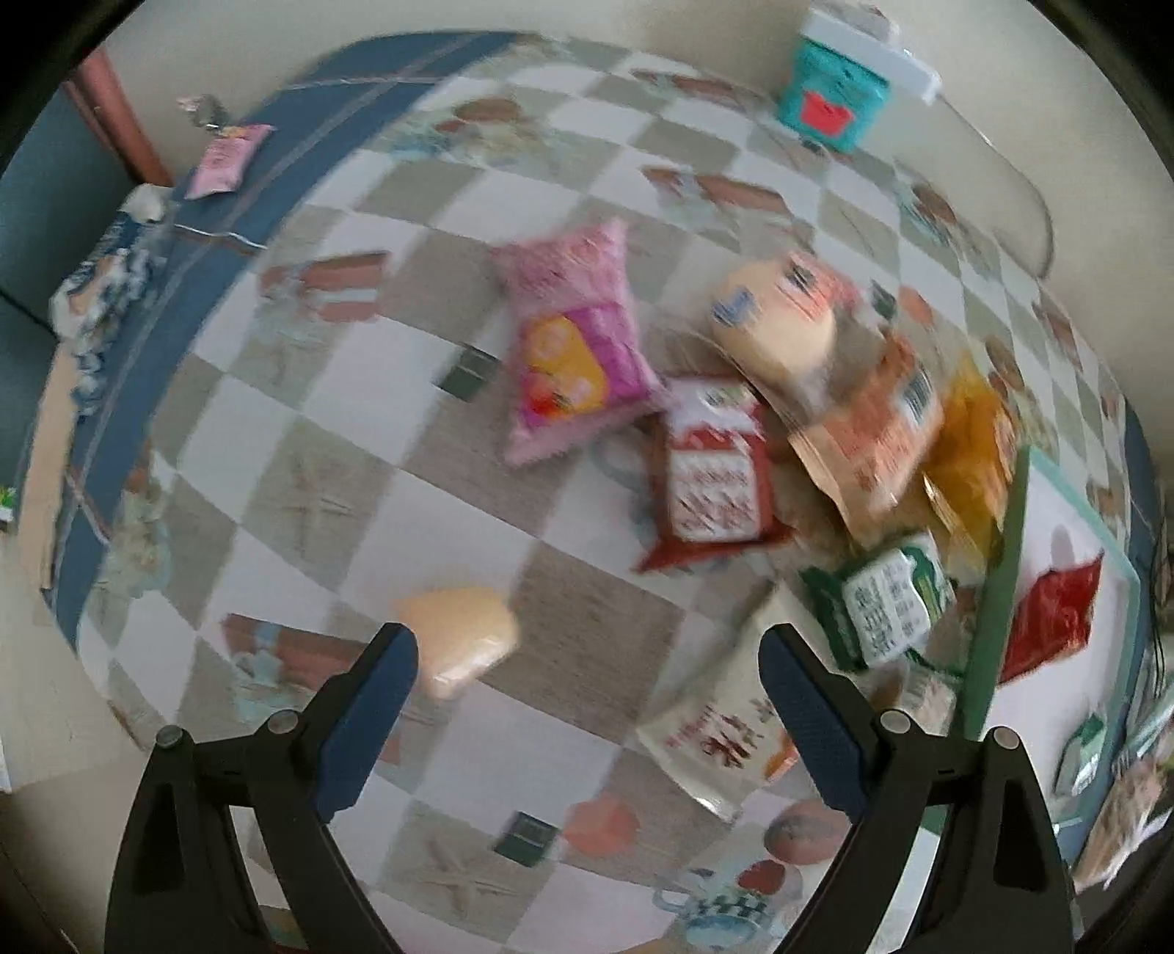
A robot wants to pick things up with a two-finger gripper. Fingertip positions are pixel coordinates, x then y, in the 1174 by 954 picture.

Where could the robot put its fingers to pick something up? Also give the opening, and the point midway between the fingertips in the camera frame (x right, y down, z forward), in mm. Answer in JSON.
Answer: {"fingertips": [[661, 590], [668, 371]], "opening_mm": 90, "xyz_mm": [32, -12, 172]}

